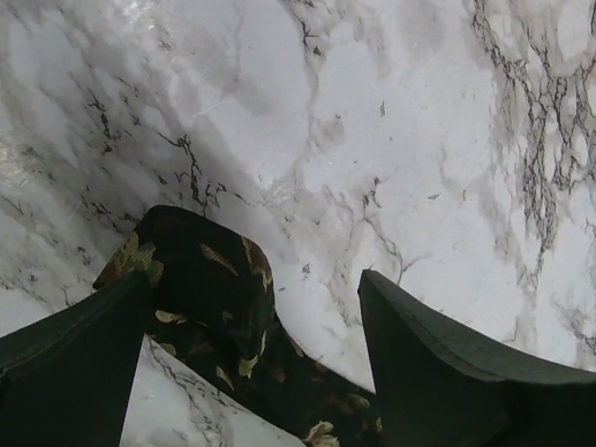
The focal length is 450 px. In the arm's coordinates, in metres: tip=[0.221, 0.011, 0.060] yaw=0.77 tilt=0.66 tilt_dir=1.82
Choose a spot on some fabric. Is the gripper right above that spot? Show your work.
Fabric: pixel (216, 320)
Where the gripper would land: (238, 259)
Error right in the picture ≈ -0.011 m
Error up in the picture ≈ -0.021 m
Picture right, in the arm's axes = (cos(yaw), sin(yaw)) = (cos(0.77), sin(0.77)) = (0.718, 0.696)
Picture up, in the arm's axes = (-sin(yaw), cos(yaw)) = (-0.696, 0.718)
Move = error right × picture right + error up × picture up = -0.011 × (0.718, 0.696) + (-0.021) × (-0.696, 0.718) = (0.007, -0.023) m
Goal = tip + move = (0.221, 0.011) + (0.007, -0.023) = (0.228, -0.012) m
Length of the move = √(0.007² + (-0.023)²) = 0.024 m
Lined up (within 0.02 m)? 0.024 ≥ 0.02, so no
